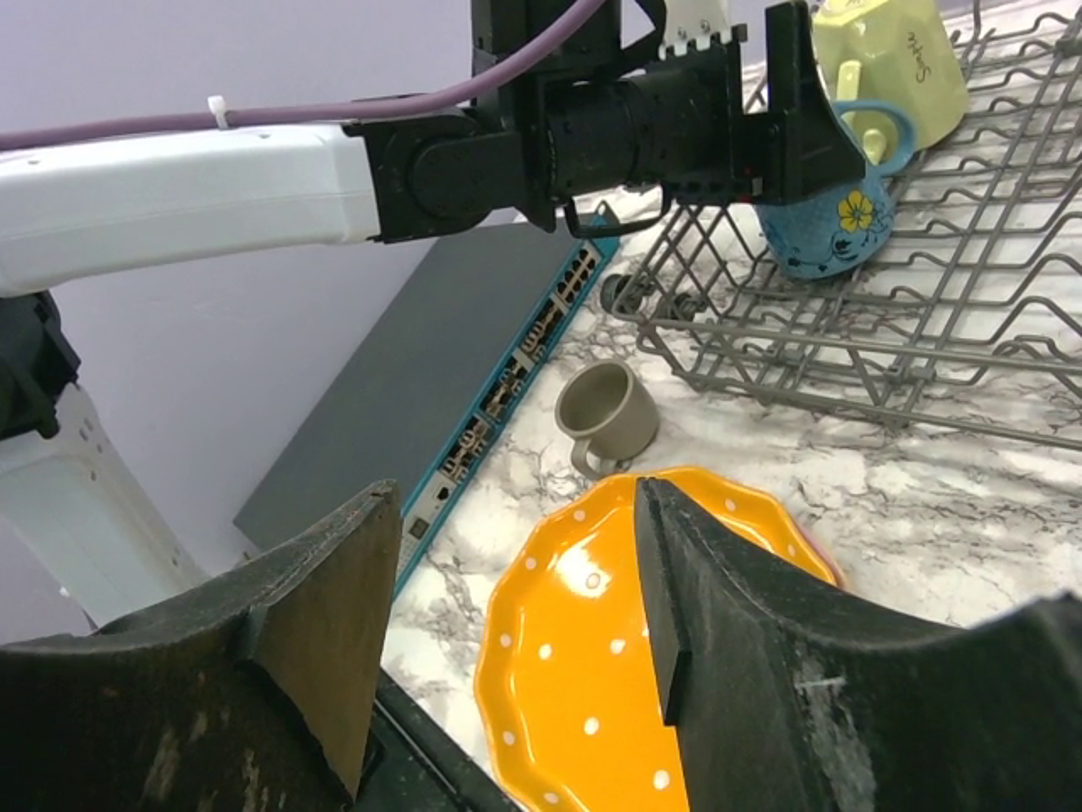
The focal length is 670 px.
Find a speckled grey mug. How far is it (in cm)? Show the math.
Pixel: (595, 405)
Edges: (575, 375), (630, 457)
Size in pixels = sqrt((630 - 575)**2 + (457 - 375)**2) = 99 px
Physical size ~ 7.5 cm
Distance = focal length * physical size / size in pixels = 670 * 7.5 / 99 = 50.8 cm
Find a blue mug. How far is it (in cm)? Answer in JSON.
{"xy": [820, 235], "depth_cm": 43.0}
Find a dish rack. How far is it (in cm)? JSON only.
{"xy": [952, 334], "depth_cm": 39.3}
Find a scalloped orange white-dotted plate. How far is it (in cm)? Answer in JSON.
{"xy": [565, 689], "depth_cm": 35.3}
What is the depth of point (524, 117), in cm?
31.3
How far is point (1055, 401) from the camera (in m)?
0.337
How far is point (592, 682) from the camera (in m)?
0.347
